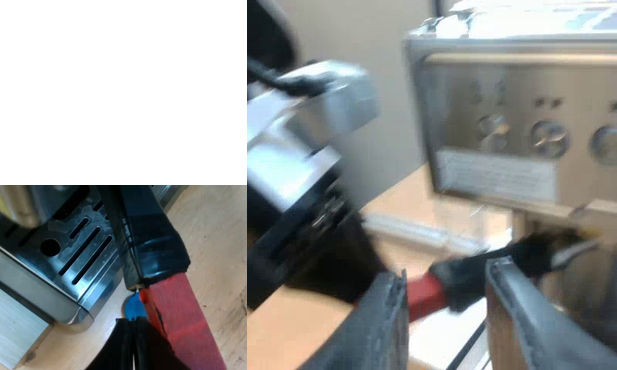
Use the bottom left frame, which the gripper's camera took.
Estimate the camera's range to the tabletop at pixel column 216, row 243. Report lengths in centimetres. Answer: 34.6 centimetres.
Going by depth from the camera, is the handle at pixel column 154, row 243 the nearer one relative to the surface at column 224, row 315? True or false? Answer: True.
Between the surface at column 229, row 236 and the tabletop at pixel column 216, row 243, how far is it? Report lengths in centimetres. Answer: 2.6 centimetres.
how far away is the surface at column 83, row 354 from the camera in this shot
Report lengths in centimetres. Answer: 26.4 centimetres.
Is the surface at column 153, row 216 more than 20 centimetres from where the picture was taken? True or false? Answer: False.
